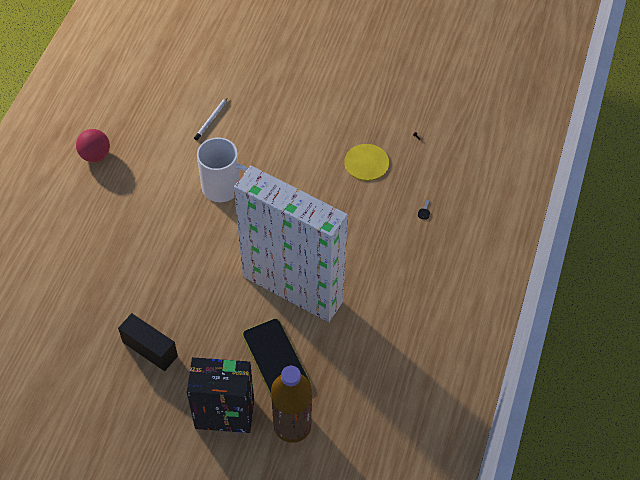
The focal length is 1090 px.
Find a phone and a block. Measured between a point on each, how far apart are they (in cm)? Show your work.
Phone: pixel (271, 350), depth ≈ 195.5 cm
Block: pixel (148, 342), depth ≈ 190.7 cm
Gap across the image ≈ 21.5 cm
Depth gap = 195.5 - 190.7 = 4.8 cm
Straight-line distance = √(gap across the image² + depth gap²) = √(21.5² + 4.8²) = 22.0 cm
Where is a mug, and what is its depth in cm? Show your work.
Pixel: (221, 178)
Opposite edges: (218, 138), (227, 200)
Span in the image = √((227 - 218)² + (200 - 138)²) = 63 px
True span ≈ 12.4 cm
Distance from the camera = focal length × true span / span in the image = 1090 × 12.4 / 63 = 214.5 cm
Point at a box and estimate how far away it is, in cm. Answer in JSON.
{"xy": [221, 394], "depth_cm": 175.1}
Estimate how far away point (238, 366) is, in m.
1.777
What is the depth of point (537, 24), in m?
2.398
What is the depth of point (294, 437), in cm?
185.1
